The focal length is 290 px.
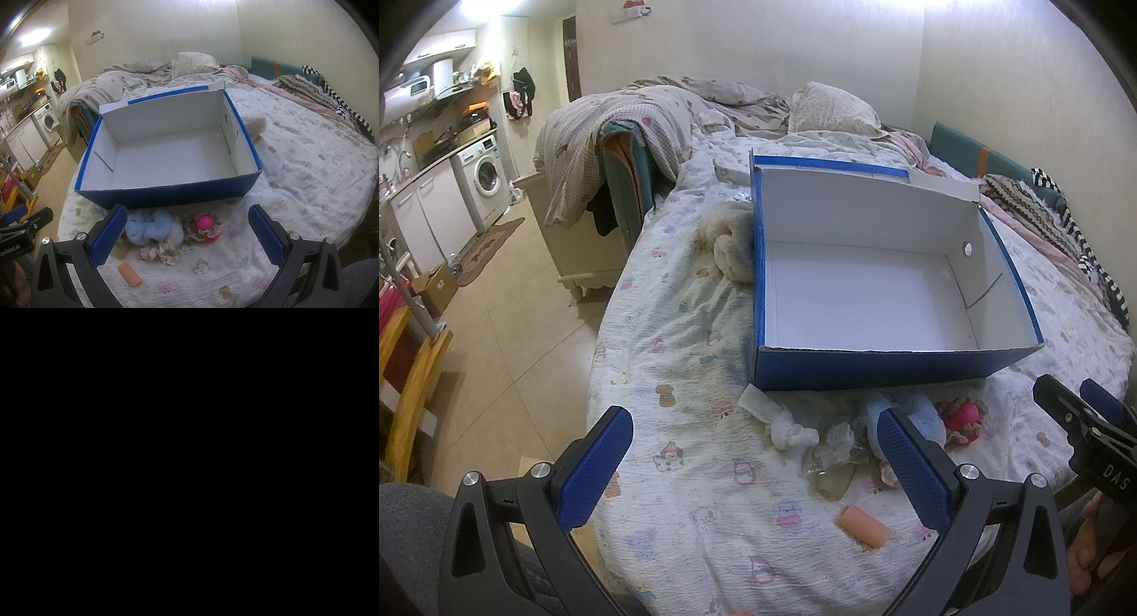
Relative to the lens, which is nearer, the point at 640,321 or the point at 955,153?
the point at 640,321

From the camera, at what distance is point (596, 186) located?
1.790 ft

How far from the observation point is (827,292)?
0.373m

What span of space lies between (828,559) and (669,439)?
18.5cm

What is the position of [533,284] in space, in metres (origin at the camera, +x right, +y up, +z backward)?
(-1.114, 0.188, -1.149)

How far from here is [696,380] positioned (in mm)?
305

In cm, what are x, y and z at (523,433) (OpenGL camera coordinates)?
(-77.0, -37.0, -68.7)

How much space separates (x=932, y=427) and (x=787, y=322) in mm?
204

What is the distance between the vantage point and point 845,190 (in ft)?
1.075

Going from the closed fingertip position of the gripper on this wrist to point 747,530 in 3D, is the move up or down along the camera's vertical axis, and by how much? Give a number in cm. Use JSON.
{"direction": "down", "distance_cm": 14.0}

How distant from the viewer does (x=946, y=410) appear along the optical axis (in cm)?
26.9

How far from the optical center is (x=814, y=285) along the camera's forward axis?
377mm

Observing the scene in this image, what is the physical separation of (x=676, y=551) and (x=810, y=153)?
3.301 feet

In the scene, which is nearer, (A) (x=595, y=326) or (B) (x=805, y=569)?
(B) (x=805, y=569)

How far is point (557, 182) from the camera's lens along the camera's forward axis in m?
0.555

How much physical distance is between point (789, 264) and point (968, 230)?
296 mm

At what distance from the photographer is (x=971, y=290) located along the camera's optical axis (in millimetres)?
357

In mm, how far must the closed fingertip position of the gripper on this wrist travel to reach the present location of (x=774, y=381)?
144

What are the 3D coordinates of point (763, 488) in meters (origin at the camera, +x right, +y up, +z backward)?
(0.007, -0.147, -0.229)

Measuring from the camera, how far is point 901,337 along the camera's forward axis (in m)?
0.342

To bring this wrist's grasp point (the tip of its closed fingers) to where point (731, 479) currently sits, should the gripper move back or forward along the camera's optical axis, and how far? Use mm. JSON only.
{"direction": "forward", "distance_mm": 105}

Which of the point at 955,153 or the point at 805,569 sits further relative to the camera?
the point at 955,153

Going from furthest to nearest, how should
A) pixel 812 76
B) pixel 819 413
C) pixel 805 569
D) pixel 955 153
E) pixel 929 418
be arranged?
pixel 812 76 > pixel 955 153 > pixel 819 413 > pixel 929 418 > pixel 805 569

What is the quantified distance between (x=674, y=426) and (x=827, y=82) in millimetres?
1867

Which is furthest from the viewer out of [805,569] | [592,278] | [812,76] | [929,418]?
[812,76]

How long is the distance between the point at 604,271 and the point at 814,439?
95.6 centimetres

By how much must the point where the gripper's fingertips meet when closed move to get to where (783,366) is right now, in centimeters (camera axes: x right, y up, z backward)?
(2.3, -0.2, -10.7)
